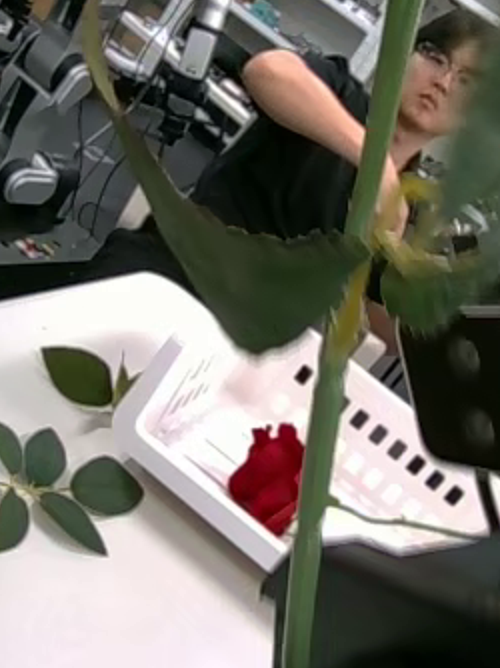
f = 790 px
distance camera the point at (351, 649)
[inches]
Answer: About 7.1 in
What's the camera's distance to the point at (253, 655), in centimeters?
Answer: About 54.2 cm
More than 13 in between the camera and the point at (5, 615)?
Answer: Yep
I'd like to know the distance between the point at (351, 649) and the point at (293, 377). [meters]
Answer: About 0.665 m
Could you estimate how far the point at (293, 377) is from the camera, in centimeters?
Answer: About 84.3 cm
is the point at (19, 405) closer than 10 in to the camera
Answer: Nope
